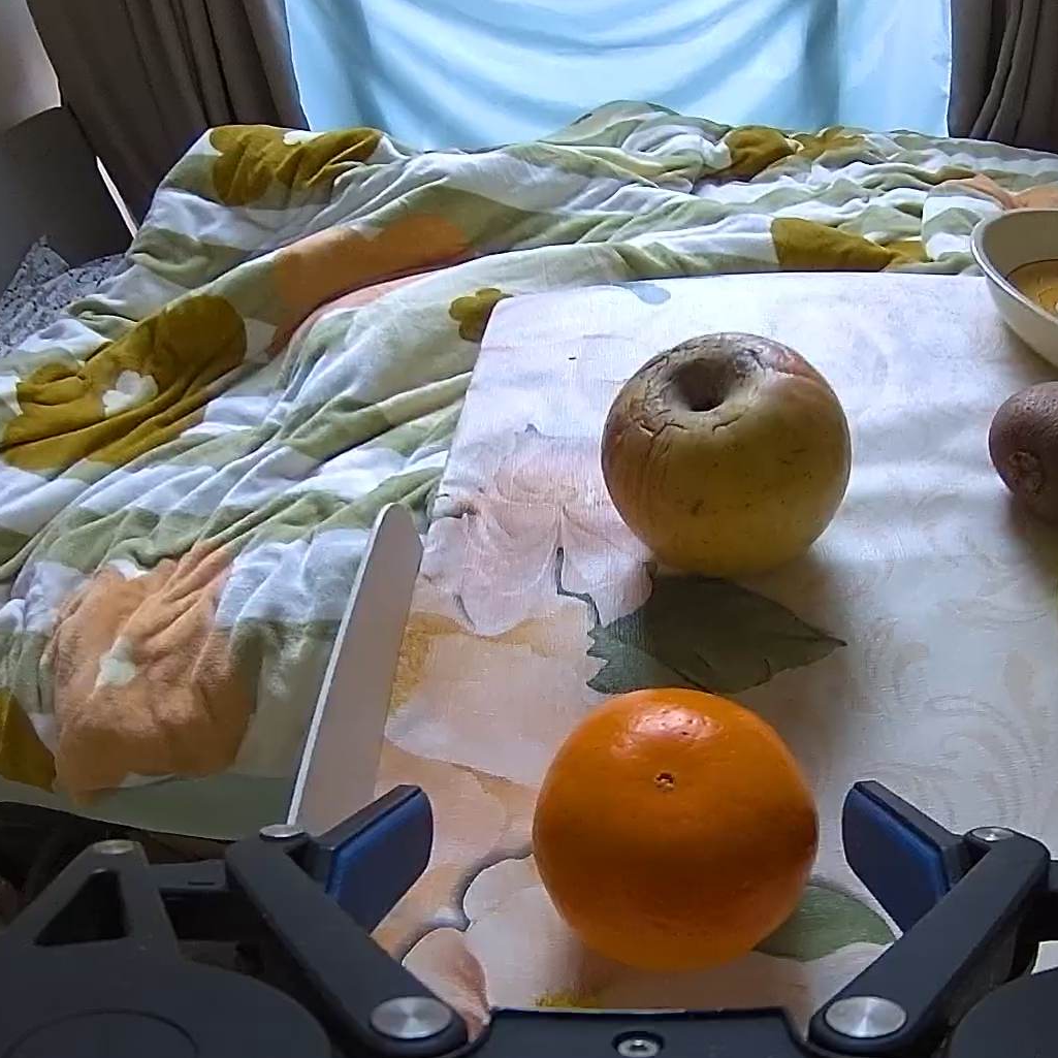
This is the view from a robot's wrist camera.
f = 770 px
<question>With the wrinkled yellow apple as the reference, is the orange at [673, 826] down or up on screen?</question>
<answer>down</answer>
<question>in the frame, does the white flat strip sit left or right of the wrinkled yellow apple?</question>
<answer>left</answer>
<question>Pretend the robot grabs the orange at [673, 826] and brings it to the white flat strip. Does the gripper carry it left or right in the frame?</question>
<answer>left</answer>
